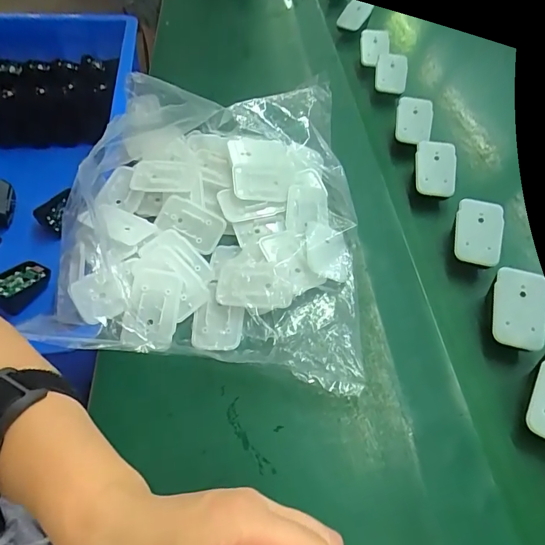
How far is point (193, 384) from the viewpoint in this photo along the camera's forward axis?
1.079ft

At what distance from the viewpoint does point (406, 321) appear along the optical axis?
1.177 ft

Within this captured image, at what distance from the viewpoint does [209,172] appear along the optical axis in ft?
1.409

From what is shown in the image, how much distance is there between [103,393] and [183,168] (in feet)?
0.763

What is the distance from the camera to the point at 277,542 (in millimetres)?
176

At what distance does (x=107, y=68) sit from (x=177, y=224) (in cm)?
37.1

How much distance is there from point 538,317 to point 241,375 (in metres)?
0.248

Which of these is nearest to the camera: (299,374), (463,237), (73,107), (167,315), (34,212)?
(299,374)

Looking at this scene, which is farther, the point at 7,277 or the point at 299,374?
the point at 7,277

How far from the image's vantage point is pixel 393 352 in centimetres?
34.6

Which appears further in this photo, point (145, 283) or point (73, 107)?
point (73, 107)

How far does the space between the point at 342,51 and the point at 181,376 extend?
53.3 cm

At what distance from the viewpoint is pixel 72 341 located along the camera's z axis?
328mm

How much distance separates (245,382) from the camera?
12.79 inches

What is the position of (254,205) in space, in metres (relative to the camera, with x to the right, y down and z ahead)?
(-0.018, -0.068, 0.416)

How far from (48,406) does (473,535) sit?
0.932 feet

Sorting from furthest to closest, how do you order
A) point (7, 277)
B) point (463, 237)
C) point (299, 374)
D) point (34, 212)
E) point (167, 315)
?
point (34, 212), point (7, 277), point (463, 237), point (167, 315), point (299, 374)

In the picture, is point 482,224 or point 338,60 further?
point 338,60

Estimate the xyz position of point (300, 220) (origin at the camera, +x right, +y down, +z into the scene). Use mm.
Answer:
(28, -52, 409)

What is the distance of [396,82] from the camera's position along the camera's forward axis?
0.543 meters

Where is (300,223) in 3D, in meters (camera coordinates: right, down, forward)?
(0.028, -0.049, 0.409)

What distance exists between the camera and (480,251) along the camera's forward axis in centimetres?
38.4

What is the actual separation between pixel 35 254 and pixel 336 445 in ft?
1.570
